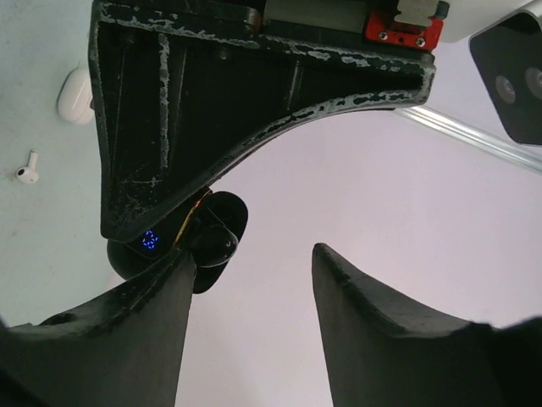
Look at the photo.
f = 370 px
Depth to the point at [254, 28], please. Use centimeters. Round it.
10 centimeters.
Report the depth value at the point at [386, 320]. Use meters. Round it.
0.07 meters.
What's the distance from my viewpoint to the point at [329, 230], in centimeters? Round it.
80 centimeters.
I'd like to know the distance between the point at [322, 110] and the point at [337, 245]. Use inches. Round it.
28 inches.
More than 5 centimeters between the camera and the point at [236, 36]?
Yes.
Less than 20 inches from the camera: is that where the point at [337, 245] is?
No.
